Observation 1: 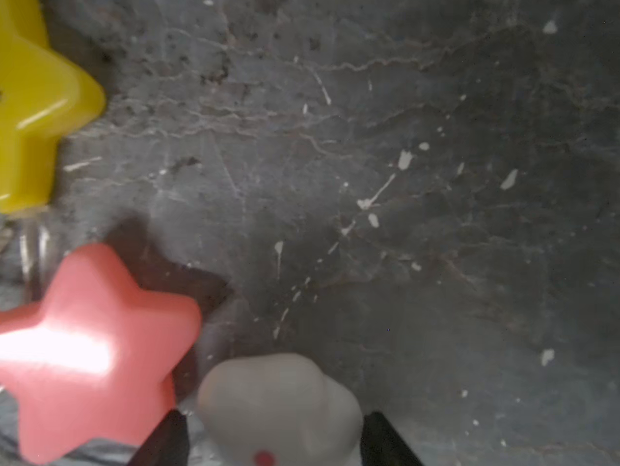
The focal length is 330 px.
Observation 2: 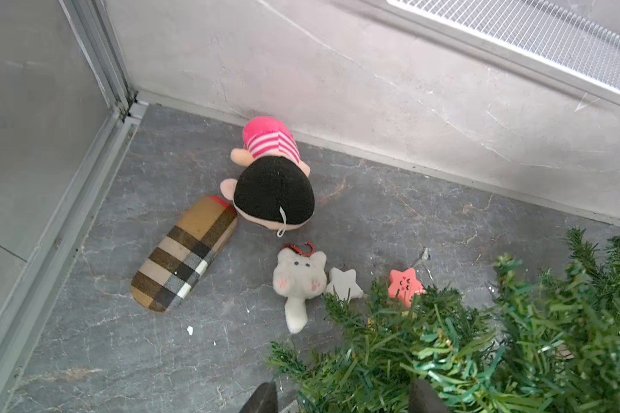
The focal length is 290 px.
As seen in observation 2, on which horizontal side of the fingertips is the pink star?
Right.
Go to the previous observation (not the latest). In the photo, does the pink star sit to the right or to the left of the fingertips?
Left.
